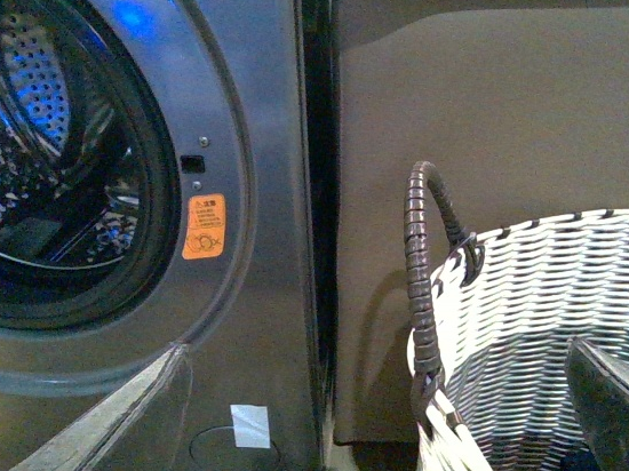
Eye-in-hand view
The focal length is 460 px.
Prompt: Work out how far the woven basket at pixel 514,301 is from the camera's viewpoint.
Response: 0.373m.

Prompt: Work out how far the spot at 295,92 is from the camera's viewpoint.
Response: 0.331m.

Prompt: Work out how far the spot at 501,455 is from the camera's viewpoint.
Response: 0.483m.

Prompt: Work out how far the spot at 388,357 is from the camera's viewpoint.
Response: 0.482m.

